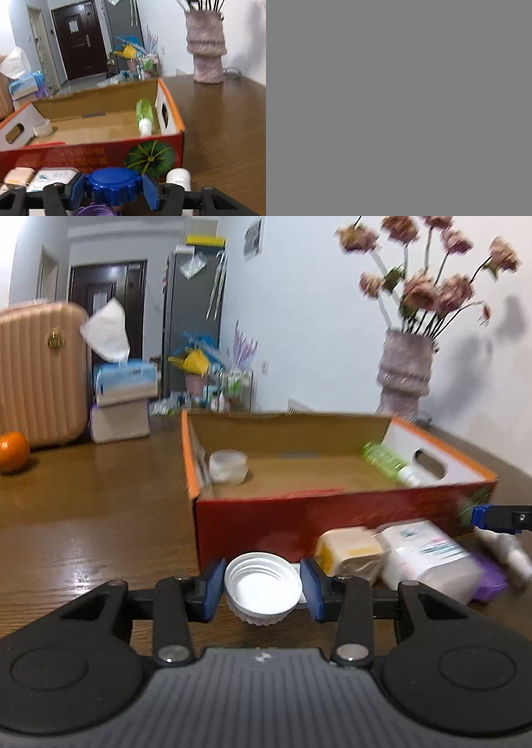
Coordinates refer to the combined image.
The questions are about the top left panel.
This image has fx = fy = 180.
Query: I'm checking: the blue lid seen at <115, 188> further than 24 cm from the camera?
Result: No
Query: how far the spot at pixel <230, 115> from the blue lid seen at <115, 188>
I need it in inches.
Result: Somewhere around 12.7 in.
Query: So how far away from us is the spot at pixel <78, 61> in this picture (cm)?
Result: The depth is 454.4 cm.
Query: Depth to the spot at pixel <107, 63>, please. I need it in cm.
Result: 430.6 cm.
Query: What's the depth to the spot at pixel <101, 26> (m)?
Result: The depth is 4.302 m.
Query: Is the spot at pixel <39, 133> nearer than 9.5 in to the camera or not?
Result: No
